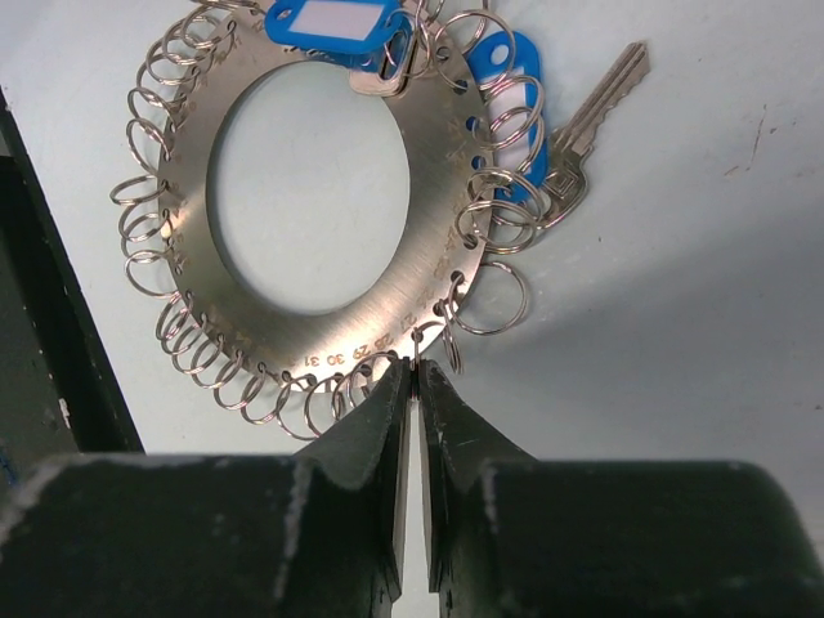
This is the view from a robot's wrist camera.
- lateral move to align with the blue-tagged key at pixel (350, 31) (cm): 1.9 left
- the small silver key at pixel (573, 140) left or right of hand: right
- TCP advance needed to reach the blue-tagged key at pixel (350, 31) (cm): 7.9
